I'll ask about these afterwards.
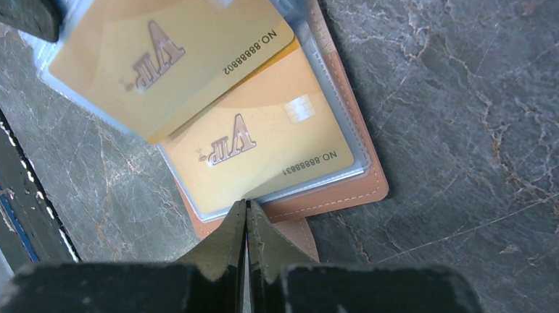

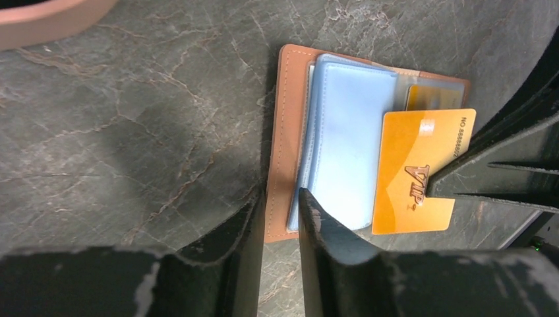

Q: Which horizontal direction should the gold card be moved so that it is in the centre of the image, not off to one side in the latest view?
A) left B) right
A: A
